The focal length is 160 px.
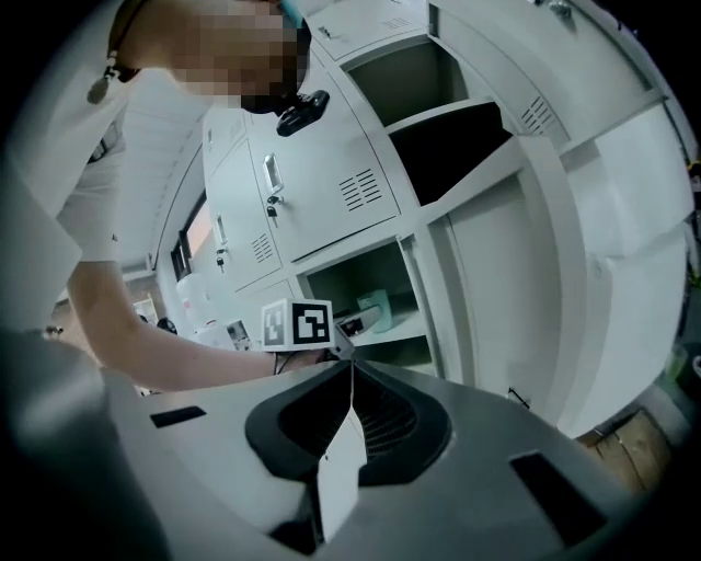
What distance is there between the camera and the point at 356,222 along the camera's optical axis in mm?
291

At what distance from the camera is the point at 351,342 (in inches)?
9.55

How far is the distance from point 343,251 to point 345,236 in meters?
0.029

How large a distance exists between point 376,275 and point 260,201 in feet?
1.625

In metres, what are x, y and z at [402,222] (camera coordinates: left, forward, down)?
(-0.082, 0.264, -0.097)

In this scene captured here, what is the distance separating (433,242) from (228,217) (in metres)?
0.560

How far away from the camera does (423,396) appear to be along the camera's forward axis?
2.48 inches

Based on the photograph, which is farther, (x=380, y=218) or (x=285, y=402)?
(x=380, y=218)

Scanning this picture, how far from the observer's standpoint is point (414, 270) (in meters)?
0.274

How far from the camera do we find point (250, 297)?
448mm

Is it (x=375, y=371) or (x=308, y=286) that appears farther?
(x=308, y=286)

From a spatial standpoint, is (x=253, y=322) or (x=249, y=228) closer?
(x=249, y=228)

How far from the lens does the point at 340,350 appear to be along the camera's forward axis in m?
0.235

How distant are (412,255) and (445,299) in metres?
0.125

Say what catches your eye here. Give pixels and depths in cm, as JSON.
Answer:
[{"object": "cup", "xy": [378, 312], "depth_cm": 30.5}]

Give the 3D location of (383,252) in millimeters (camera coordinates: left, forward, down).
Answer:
(-122, 656, -114)

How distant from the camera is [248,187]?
1.219ft

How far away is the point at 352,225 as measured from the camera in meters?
0.294
